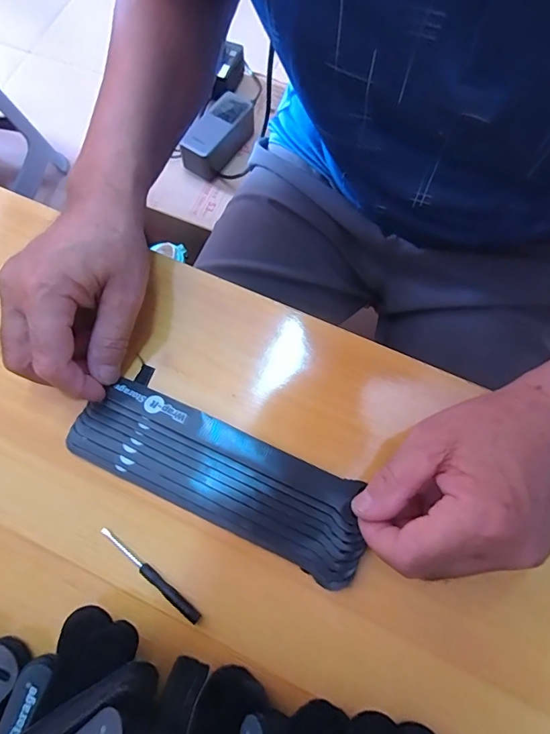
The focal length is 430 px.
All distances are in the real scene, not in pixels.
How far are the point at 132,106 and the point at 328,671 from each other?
0.375m

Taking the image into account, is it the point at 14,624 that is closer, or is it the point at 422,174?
the point at 14,624

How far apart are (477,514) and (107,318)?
23.7cm

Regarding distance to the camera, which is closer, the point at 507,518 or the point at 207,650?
the point at 507,518

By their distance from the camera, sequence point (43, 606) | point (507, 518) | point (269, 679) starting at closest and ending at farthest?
point (507, 518), point (269, 679), point (43, 606)

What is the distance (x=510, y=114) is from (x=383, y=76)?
75mm

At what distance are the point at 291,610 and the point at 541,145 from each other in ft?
1.020

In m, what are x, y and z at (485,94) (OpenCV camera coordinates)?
(0.114, -0.147, 0.230)

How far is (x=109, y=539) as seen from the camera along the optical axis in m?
0.267

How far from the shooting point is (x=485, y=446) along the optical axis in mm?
218

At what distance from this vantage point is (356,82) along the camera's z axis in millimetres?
259

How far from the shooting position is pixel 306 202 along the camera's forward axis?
439 mm

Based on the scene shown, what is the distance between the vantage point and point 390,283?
452 mm

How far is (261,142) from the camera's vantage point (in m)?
0.494

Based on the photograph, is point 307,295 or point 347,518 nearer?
point 347,518

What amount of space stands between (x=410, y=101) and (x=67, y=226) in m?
0.221

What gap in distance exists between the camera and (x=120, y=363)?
0.292m

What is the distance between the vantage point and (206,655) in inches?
9.62

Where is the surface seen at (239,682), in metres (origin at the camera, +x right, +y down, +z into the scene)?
(-0.019, 0.168, 0.227)

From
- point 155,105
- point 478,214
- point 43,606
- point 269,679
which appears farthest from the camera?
point 478,214

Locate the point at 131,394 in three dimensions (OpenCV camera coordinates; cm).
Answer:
(-9.8, 1.9, 29.0)

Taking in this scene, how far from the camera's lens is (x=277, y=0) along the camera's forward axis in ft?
0.778

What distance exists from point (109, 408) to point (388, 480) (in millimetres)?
183
